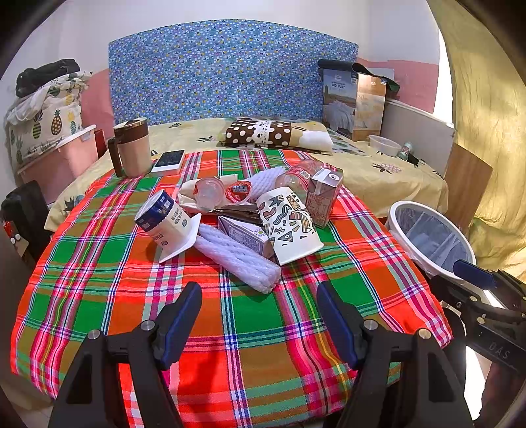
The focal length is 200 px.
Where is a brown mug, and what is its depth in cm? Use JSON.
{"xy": [128, 147], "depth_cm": 35.3}
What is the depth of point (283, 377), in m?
0.124
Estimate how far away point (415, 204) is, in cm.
38.1
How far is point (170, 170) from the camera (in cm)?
40.7
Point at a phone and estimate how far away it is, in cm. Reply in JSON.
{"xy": [168, 164], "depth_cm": 42.9}
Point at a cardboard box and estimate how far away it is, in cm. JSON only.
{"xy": [324, 186], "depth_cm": 24.6}
